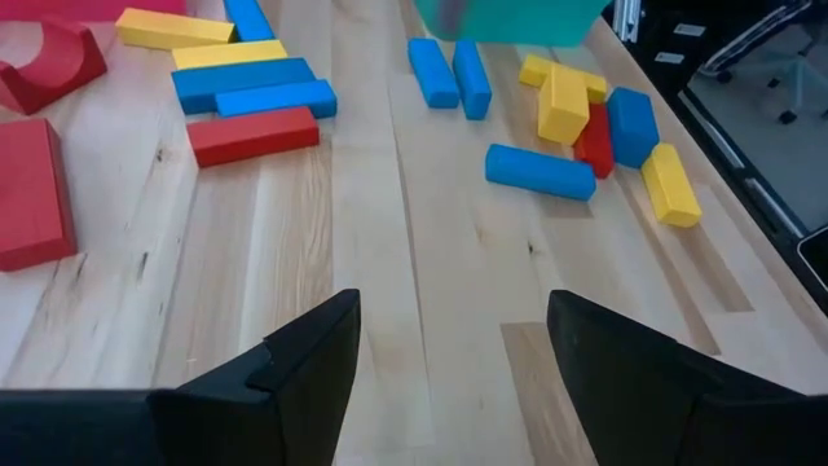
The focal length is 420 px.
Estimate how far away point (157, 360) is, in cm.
18.3
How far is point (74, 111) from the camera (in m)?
0.26
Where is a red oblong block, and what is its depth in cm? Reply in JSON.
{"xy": [593, 146], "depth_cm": 31.2}
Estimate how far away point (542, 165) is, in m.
0.29
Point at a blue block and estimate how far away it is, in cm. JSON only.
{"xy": [522, 168], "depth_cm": 28.4}
